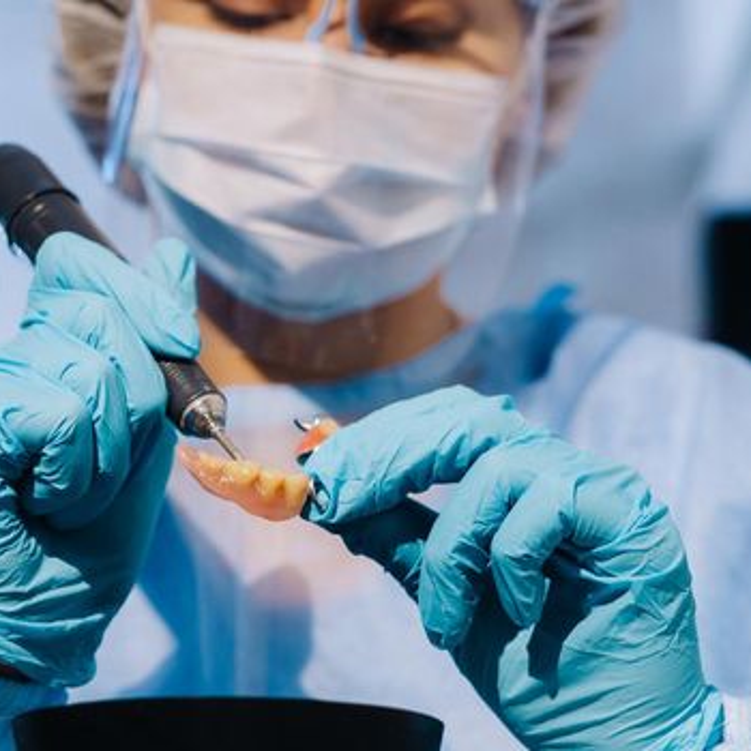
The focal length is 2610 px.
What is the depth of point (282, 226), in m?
0.953
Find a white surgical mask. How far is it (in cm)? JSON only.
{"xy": [312, 168], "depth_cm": 95.1}
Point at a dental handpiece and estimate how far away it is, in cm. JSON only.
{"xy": [52, 215], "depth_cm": 82.4}
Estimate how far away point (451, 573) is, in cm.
73.1
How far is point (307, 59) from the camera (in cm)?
96.0
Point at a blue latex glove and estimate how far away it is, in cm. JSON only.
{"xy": [56, 462], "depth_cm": 76.2}
